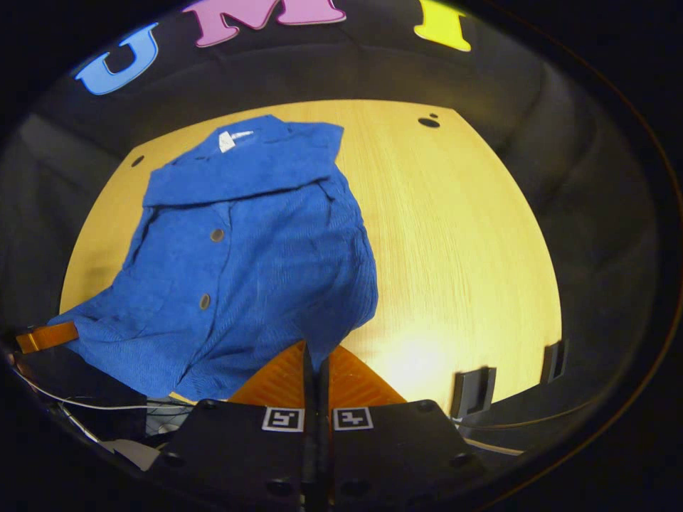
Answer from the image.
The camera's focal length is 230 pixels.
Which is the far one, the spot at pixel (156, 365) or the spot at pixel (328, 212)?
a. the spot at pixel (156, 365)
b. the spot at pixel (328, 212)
b. the spot at pixel (328, 212)
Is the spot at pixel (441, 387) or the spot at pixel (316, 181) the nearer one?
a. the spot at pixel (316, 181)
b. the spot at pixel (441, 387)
b. the spot at pixel (441, 387)
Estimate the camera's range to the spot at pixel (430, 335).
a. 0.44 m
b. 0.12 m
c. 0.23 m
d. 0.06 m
c. 0.23 m
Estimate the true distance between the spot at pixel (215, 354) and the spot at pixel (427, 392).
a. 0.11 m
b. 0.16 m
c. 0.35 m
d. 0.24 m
d. 0.24 m
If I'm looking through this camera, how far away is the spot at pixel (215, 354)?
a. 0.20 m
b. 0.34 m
a. 0.20 m
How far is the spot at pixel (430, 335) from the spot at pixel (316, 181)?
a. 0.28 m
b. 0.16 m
a. 0.28 m
